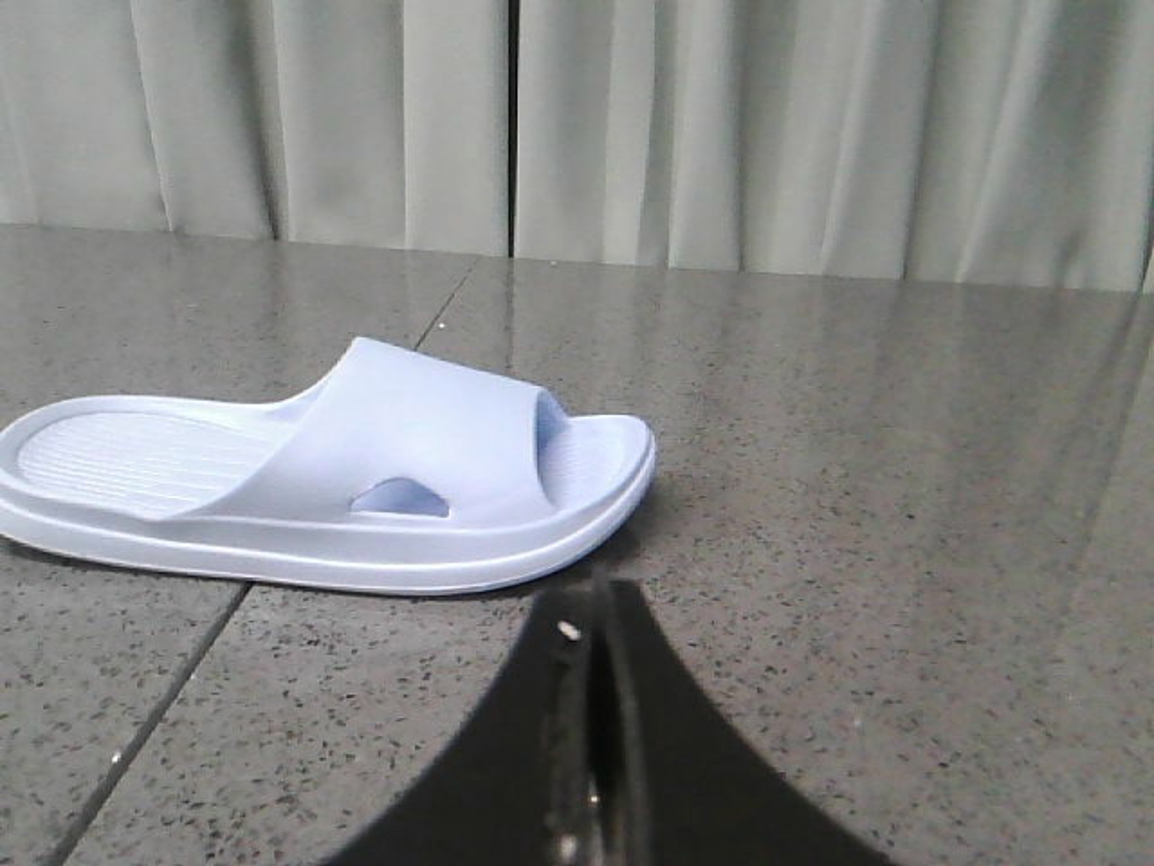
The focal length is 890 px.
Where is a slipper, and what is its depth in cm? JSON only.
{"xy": [345, 480], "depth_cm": 28.2}
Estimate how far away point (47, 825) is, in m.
0.20
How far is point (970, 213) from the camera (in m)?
0.70
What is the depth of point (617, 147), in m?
0.69
